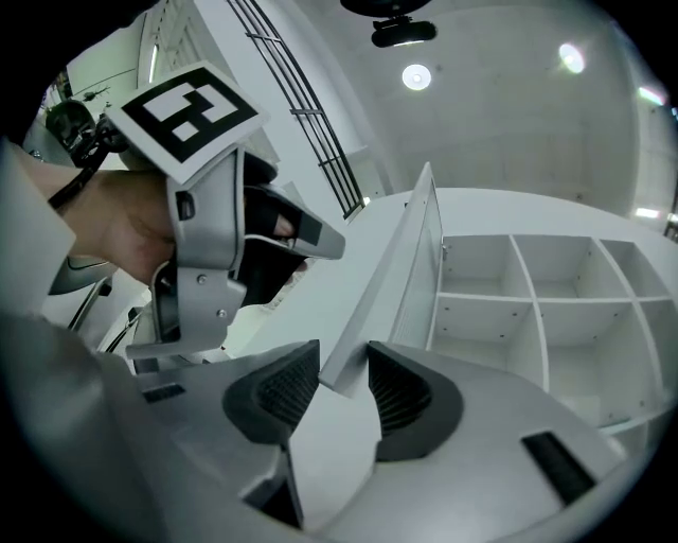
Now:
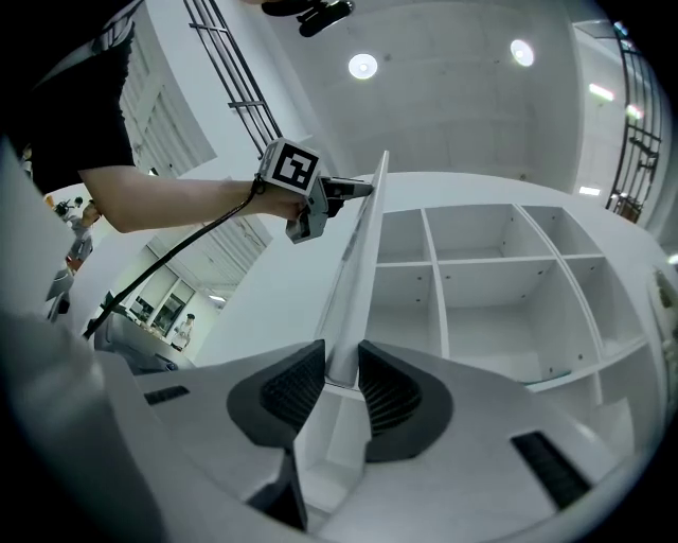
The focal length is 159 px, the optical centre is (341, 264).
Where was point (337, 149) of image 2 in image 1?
[391, 161]
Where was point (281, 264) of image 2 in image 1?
[338, 275]
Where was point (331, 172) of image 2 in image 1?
[384, 185]
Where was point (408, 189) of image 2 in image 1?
[474, 208]
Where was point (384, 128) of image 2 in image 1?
[438, 141]
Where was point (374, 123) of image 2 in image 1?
[428, 136]
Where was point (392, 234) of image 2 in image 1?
[473, 260]
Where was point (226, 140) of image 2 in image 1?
[289, 145]
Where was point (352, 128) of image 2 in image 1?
[406, 141]
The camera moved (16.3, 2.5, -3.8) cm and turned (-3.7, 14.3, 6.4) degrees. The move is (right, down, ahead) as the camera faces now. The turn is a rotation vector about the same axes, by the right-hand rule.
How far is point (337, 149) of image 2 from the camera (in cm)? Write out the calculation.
Match in image 1: (391, 161)
Lens distortion: too large to triangulate
Depth by eye ≈ 366.6 cm
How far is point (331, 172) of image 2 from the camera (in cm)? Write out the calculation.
Match in image 1: (384, 185)
Lens distortion: too large to triangulate
Depth by eye ≈ 365.7 cm
